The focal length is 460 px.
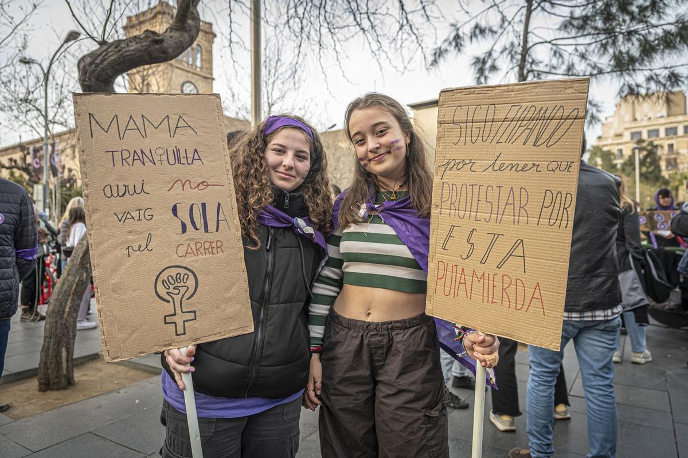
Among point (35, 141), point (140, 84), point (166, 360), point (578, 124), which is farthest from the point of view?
point (35, 141)

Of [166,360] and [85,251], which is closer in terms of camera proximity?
[166,360]

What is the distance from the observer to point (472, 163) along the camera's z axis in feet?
5.23

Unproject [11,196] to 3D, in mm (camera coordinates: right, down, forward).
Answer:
(-2238, -216, 3100)

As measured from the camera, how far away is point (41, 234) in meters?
6.78

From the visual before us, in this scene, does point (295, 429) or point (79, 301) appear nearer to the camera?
point (295, 429)

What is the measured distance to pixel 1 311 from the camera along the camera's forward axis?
2.97 metres

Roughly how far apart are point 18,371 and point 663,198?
949 cm

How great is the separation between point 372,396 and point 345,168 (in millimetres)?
21614

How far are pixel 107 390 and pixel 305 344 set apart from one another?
3271 mm

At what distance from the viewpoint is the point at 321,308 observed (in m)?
2.03

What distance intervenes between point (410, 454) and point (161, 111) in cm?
158

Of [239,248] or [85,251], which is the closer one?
[239,248]

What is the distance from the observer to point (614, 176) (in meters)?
3.17

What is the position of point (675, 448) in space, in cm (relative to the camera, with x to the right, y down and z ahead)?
(226, 150, 314)

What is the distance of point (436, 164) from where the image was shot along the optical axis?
1.67m

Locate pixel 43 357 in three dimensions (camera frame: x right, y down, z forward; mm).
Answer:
(-2711, 1163, 4156)

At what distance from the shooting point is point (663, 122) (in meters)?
68.4

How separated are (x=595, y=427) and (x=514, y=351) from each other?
785 millimetres

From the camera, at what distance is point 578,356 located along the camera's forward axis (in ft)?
9.04

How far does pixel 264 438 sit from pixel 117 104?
140 cm

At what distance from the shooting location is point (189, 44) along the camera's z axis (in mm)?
3926

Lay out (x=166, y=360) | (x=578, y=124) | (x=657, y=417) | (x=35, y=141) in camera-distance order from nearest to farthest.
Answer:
(x=578, y=124) → (x=166, y=360) → (x=657, y=417) → (x=35, y=141)
